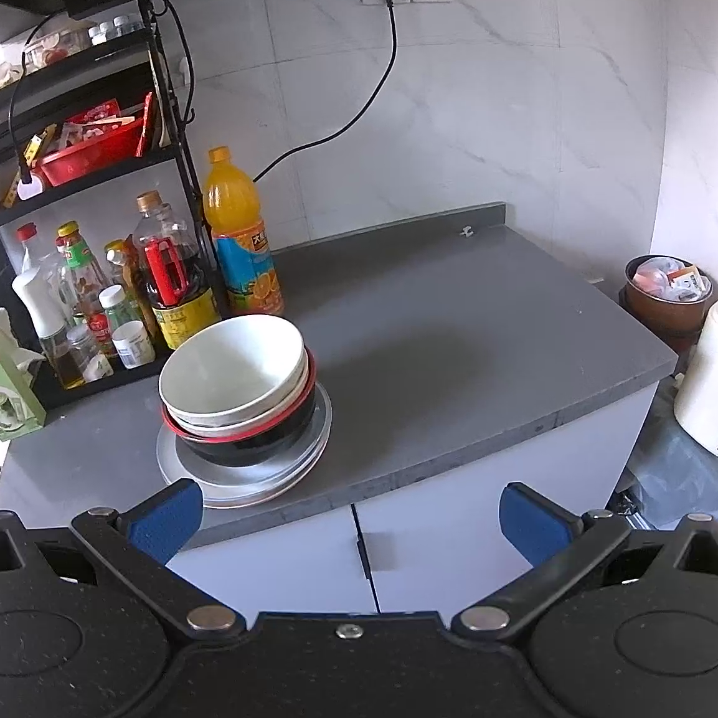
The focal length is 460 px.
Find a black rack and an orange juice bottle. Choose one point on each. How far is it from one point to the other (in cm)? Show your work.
Black rack: pixel (126, 66), depth ≈ 54.0 cm
Orange juice bottle: pixel (230, 198), depth ≈ 58.4 cm
Offset across the image ≈ 30.6 cm
Depth offset = 58.4 - 54.0 = 4.4 cm
Straight-line distance = √(offset across the image² + depth offset²) = √(30.6² + 4.4²) = 30.9 cm
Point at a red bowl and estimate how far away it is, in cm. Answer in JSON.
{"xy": [109, 148], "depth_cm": 50.6}
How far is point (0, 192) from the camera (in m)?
0.54
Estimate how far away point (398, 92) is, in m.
0.71
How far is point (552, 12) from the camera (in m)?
0.66
